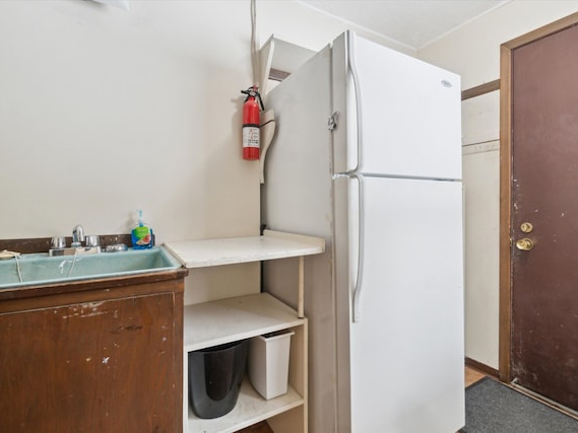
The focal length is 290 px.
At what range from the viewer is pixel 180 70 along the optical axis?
1.53 meters

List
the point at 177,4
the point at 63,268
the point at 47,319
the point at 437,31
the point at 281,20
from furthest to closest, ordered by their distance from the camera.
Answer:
the point at 437,31 → the point at 281,20 → the point at 177,4 → the point at 63,268 → the point at 47,319

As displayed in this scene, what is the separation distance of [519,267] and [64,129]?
265 cm

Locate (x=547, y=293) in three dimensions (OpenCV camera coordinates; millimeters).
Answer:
(1571, 470, 1697)

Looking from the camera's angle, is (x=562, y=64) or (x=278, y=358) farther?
(x=562, y=64)

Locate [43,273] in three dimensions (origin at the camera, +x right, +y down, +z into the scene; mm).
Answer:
(-982, 228, 1190)

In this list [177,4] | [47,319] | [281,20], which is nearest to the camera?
[47,319]

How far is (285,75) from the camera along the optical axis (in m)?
1.96

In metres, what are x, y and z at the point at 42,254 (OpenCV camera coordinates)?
(-1.04, 0.16, 1.26)

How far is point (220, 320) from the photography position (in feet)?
4.36

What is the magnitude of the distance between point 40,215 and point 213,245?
0.74m

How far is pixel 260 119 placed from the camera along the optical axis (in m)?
1.72

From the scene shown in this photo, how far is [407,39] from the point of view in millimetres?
2380

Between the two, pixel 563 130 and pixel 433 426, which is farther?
pixel 563 130

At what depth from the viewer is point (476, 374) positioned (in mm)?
2010

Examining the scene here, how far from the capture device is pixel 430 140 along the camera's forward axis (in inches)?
51.7

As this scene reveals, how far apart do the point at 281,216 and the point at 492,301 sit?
1636mm

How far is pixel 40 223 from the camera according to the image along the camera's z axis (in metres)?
1.28

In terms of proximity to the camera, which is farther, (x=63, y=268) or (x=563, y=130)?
(x=563, y=130)

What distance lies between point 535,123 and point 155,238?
2.31m

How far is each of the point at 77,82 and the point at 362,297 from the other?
5.11 ft

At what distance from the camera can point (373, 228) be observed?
1.16 m

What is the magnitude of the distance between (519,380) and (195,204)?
234 cm
